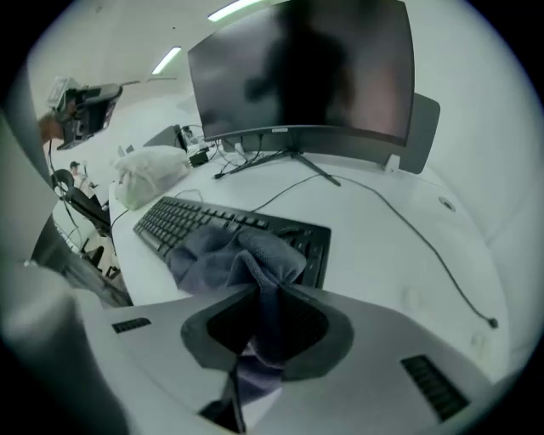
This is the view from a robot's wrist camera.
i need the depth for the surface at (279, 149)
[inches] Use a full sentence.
The camera sees the surface at (279, 149) at a depth of 18 inches.
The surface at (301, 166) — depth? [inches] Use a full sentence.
The camera's distance to the surface at (301, 166) comes out to 14 inches.
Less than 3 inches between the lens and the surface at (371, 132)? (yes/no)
No.
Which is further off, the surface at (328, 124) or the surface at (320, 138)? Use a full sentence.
Measured from the camera, the farther of the surface at (328, 124) and the surface at (320, 138) is the surface at (320, 138).
